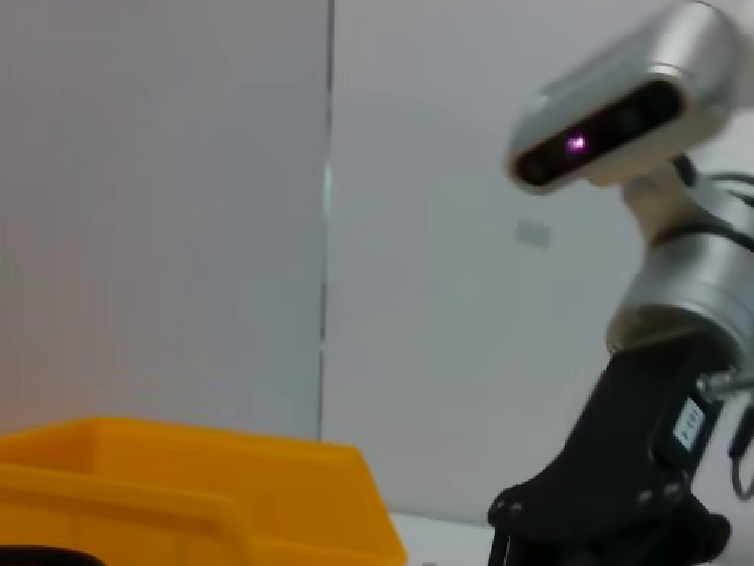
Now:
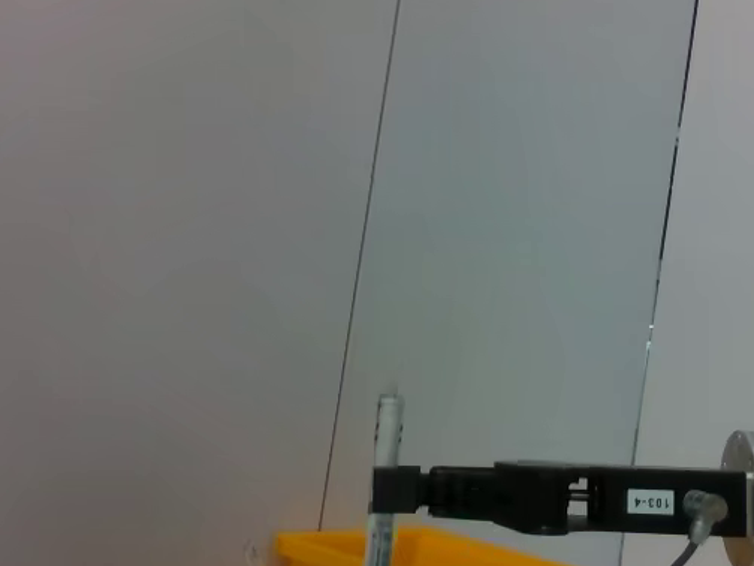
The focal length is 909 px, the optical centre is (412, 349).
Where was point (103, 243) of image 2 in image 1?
out of view
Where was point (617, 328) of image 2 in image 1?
[294, 184]
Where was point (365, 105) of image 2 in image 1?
out of view
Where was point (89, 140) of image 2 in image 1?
out of view
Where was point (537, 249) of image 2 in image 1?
[197, 103]
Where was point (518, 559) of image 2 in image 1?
[205, 435]
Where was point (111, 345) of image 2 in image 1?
out of view
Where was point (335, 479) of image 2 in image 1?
out of view
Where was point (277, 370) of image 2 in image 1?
out of view
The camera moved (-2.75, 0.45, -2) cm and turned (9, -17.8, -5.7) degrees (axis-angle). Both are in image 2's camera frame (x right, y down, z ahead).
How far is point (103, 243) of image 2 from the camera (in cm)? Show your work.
Same point in image 1: out of view, so can't triangulate
Estimated depth ≈ 42.8 cm
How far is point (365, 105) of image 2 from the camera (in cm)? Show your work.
Same point in image 1: out of view, so can't triangulate
Estimated depth ≈ 55.5 cm
